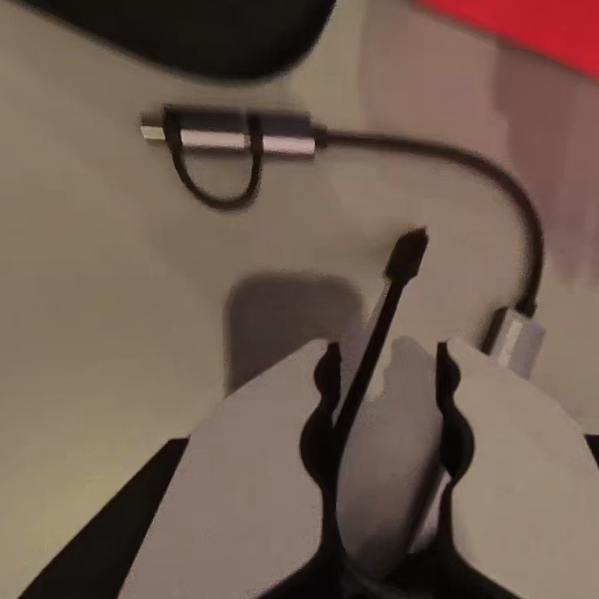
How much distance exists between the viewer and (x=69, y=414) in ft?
0.572

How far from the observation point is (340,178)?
20.8cm

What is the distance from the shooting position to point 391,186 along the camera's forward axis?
0.211 meters

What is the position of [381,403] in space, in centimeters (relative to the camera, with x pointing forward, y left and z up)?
(19.1, -3.2, -4.1)

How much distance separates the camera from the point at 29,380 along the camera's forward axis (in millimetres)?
175

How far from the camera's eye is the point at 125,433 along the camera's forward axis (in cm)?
17.5

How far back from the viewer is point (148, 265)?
0.189m

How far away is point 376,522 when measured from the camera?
0.180m

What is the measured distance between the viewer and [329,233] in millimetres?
203

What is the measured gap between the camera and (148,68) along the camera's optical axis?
206 millimetres
